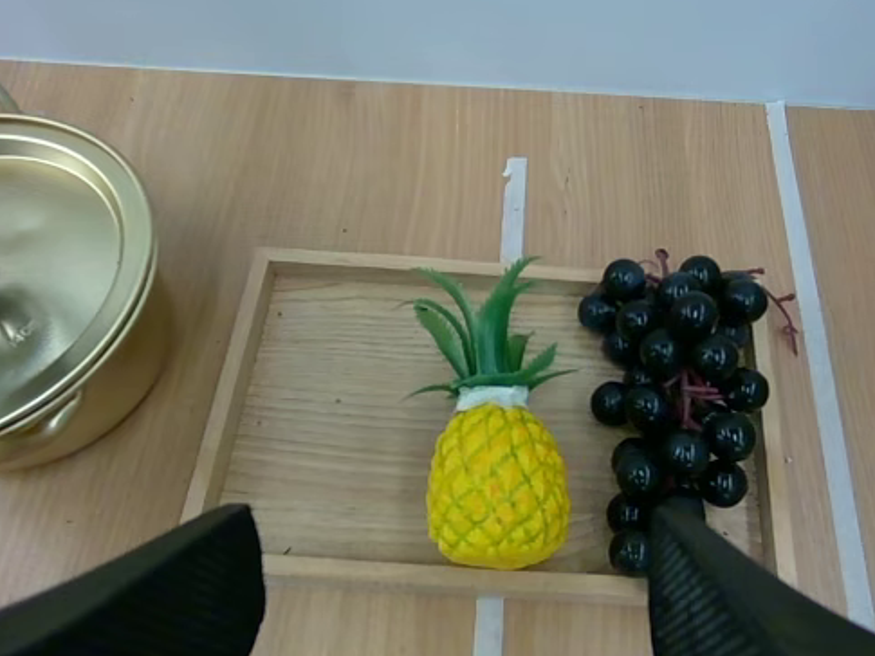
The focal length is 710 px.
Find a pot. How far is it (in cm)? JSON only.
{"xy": [56, 296], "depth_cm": 28.6}
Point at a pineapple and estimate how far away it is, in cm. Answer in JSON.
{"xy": [498, 492], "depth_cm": 26.1}
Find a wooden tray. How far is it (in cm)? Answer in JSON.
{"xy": [318, 440], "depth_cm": 32.8}
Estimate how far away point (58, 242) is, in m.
0.297
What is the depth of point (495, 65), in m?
0.433
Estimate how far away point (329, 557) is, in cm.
30.4
